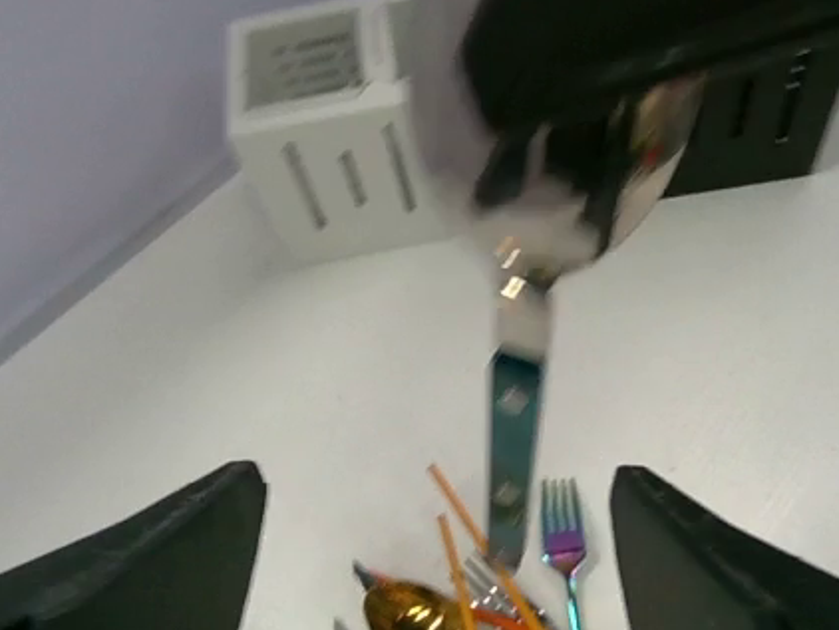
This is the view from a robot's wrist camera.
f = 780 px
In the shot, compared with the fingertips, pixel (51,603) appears lower.
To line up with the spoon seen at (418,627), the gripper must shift left.
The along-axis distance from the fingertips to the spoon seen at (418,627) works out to 3 inches.
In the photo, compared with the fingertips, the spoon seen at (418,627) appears lower.
